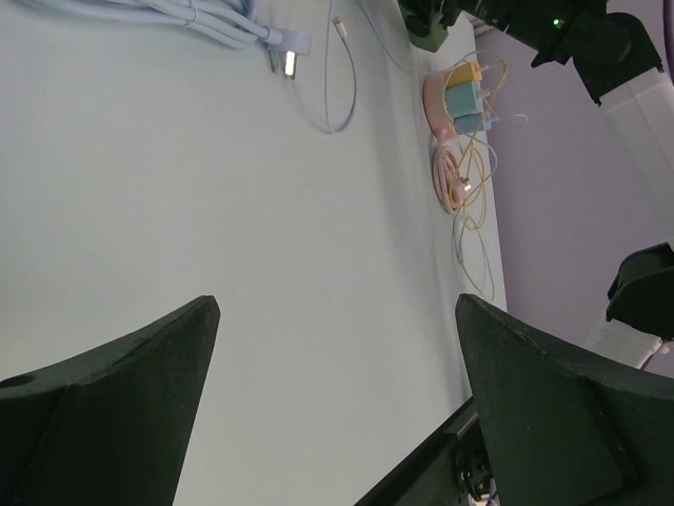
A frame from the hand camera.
How far is the pink reel at x=452, y=158 located from pixel x=323, y=215?
34.0 centimeters.
What's the z-distance of the pink reel at x=452, y=158 from the camera?
64.5 centimeters.
Is pixel x=319, y=138 nearer the camera than pixel x=475, y=268, or is it the reverse?
Pixel x=319, y=138.
Is it pixel x=601, y=275 or pixel x=217, y=468 that's farther from the camera?
Pixel x=601, y=275.
What's the camera's distance to pixel x=323, y=215?
38.7 centimeters.
What's the as-the-crow-flies distance from pixel x=601, y=275 to pixel x=319, y=138?
67.2 centimeters.
how far away is pixel x=455, y=369 from the camera in this shot
59.7 centimeters.
What depth does the camera see pixel x=451, y=337 at?
59.3 centimeters.
